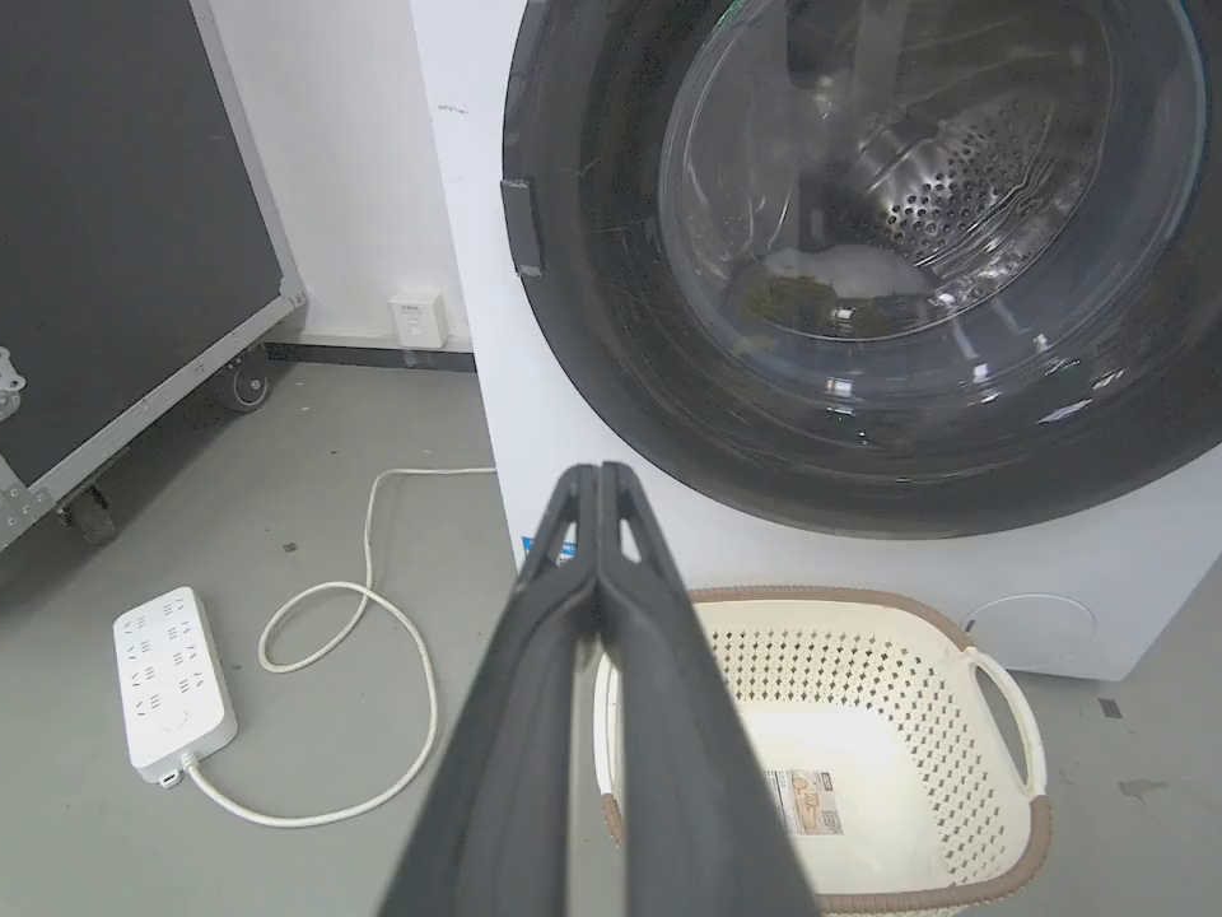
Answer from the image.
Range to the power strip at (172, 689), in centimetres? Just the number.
65.4

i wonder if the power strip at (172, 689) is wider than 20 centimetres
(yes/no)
no

